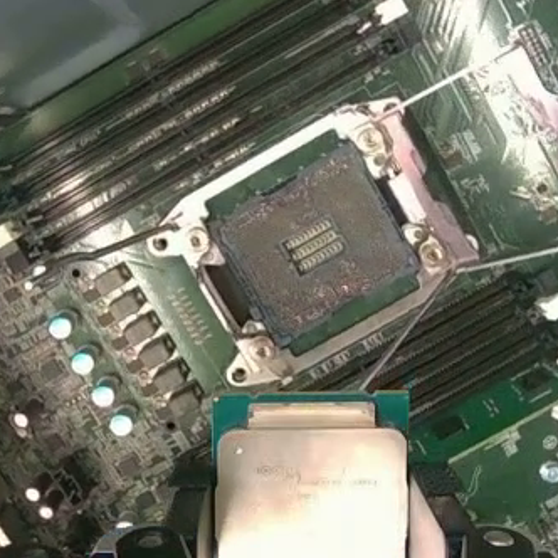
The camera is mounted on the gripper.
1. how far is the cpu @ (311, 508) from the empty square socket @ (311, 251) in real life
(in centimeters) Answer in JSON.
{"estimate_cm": 11.1}
